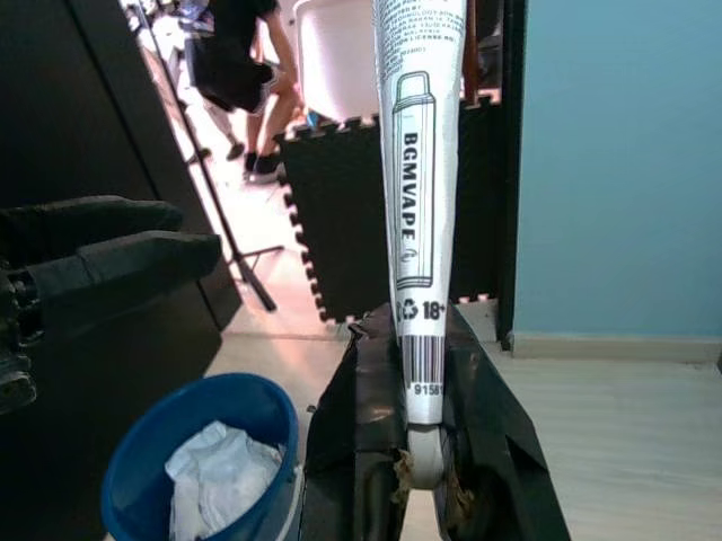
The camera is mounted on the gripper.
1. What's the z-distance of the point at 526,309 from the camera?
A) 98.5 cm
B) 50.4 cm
A)
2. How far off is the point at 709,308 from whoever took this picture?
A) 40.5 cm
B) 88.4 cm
B)
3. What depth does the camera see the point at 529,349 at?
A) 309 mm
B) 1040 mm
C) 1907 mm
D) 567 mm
B)
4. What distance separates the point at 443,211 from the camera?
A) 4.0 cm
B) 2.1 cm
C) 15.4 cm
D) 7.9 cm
D)
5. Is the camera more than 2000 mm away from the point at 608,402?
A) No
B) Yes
A)
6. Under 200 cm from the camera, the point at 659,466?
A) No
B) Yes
B)
